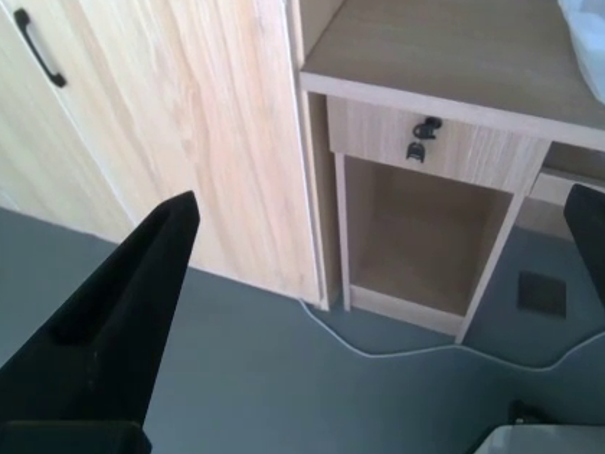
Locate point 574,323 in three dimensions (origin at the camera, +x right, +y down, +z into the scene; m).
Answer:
(0.634, 0.226, 1.075)

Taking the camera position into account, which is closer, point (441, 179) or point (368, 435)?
point (368, 435)

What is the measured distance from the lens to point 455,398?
100.6 centimetres

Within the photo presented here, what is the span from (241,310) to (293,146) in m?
0.572

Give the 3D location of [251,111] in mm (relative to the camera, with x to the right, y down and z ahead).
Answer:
(-70, -163, 687)

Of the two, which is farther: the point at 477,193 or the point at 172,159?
the point at 477,193

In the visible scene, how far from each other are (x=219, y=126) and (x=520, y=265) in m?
0.842

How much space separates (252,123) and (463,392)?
28.55 inches

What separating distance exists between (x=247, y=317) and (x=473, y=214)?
595 mm

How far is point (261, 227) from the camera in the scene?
90.9 cm

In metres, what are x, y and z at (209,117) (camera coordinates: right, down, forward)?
(-0.136, -0.163, 0.726)

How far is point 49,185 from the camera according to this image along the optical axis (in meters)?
1.091

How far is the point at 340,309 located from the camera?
114.8 cm

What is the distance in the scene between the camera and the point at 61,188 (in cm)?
108.2

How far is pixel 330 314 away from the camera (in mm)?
1140

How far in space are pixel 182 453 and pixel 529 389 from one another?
73.6 centimetres

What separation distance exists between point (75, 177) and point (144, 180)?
19.1 cm

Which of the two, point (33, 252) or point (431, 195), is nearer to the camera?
point (431, 195)

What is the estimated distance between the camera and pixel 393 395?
3.349ft

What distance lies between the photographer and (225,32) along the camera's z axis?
599 mm

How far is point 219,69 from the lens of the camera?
0.648m

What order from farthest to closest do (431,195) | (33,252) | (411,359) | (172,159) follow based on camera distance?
(33,252)
(431,195)
(411,359)
(172,159)

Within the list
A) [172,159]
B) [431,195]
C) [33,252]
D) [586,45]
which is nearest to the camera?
[586,45]
